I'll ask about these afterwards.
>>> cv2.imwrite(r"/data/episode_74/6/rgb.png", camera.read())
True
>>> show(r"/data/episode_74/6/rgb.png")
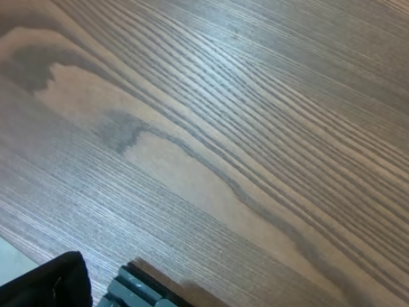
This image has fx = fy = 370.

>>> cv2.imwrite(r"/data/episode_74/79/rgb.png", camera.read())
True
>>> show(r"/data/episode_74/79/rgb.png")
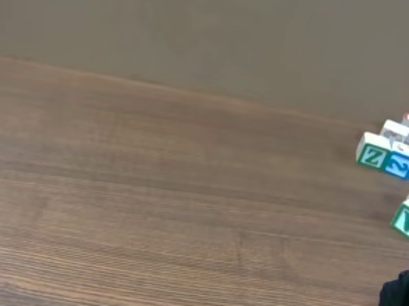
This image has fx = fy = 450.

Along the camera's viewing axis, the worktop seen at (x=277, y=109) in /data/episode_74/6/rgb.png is 14 in out.
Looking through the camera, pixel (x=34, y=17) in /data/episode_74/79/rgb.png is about 23 in away.
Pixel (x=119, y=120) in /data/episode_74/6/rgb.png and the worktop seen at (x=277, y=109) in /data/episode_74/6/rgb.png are 7 in apart.
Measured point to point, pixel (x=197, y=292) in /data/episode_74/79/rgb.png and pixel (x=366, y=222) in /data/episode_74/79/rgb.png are 8 in apart.
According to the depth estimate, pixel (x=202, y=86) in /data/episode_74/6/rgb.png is 15 in from the camera.
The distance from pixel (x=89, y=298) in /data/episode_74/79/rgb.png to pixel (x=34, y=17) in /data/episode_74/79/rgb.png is 16 in.
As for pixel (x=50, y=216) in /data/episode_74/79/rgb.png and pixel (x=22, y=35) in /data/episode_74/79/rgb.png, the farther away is pixel (x=22, y=35) in /data/episode_74/79/rgb.png.
